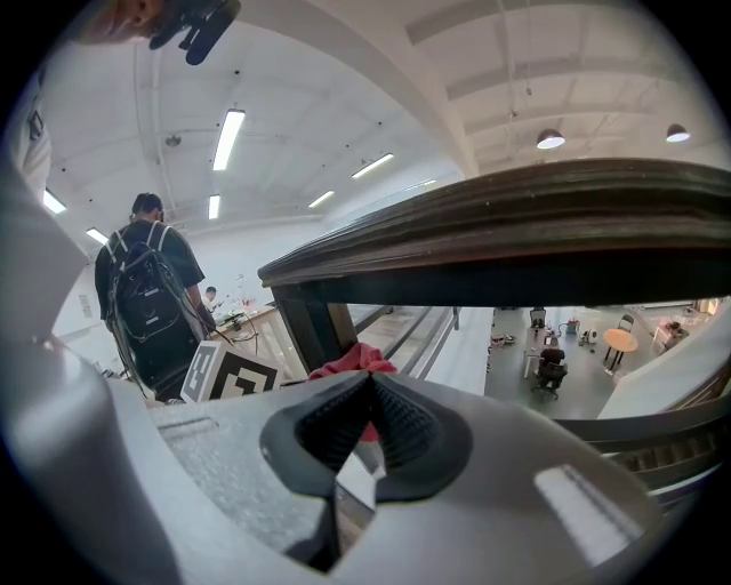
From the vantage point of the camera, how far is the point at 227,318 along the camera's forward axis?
3.312 ft

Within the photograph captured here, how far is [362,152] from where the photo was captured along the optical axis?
3.890m

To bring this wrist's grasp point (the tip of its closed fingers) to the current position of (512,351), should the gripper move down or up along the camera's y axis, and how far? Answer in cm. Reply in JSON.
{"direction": "down", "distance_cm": 158.8}

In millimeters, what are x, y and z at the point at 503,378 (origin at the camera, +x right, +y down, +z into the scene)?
(2889, 1966, 3007)

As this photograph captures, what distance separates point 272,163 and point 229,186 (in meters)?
1.360

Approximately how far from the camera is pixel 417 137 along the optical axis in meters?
3.407

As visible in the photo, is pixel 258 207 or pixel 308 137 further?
pixel 258 207

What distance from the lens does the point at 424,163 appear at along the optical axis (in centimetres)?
395.3

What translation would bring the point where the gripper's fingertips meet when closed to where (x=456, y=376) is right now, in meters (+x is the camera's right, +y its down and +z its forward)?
(0.566, 0.523, 0.900)

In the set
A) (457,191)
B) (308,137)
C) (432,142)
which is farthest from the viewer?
(432,142)

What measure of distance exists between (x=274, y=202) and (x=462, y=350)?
6372mm

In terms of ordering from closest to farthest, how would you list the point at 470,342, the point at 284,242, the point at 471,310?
the point at 470,342 → the point at 471,310 → the point at 284,242

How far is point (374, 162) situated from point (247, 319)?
13.063 ft

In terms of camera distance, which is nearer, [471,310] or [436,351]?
[436,351]

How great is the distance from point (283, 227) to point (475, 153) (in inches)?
276.40

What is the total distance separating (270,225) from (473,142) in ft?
22.622

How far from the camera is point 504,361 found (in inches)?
136.92

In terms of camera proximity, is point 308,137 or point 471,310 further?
point 308,137

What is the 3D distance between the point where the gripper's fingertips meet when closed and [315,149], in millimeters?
4941

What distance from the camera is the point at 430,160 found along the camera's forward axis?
384.3 centimetres

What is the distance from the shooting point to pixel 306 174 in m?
4.401

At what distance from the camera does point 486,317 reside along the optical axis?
167.7 cm

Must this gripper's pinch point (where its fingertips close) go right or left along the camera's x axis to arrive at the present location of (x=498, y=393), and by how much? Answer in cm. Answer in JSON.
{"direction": "right", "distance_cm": 255.5}

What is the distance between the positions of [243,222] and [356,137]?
13.056 feet

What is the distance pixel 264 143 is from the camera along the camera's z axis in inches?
100.55

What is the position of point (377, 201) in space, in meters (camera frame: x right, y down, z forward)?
(0.182, -2.769, 5.091)

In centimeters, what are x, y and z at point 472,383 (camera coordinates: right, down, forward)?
(65.9, 61.6, 95.8)
